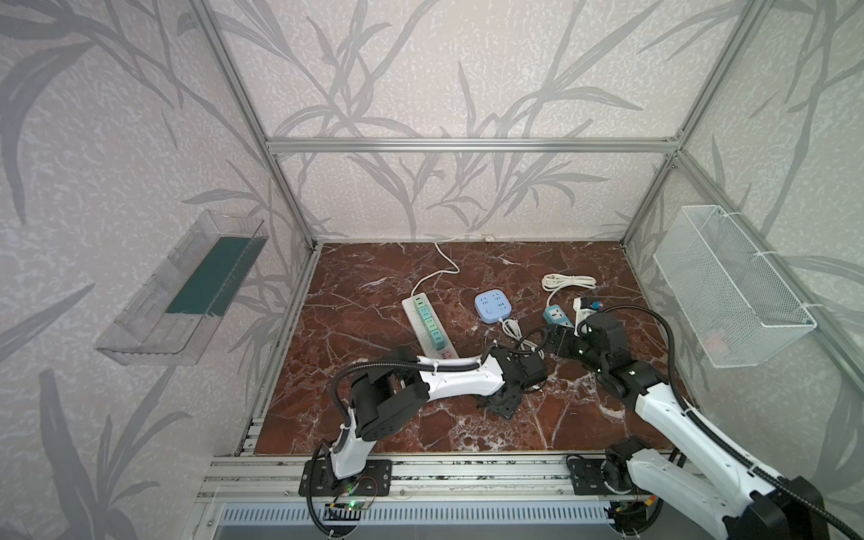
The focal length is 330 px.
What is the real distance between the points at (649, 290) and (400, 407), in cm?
103.8
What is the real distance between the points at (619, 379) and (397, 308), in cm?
67.5
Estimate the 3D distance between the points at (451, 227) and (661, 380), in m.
0.850
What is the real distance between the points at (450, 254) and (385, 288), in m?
0.264
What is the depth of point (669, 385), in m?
0.556
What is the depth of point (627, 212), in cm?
119.8
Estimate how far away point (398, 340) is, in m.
0.991
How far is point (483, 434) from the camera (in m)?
0.821
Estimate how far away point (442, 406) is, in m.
0.868
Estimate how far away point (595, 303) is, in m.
0.735
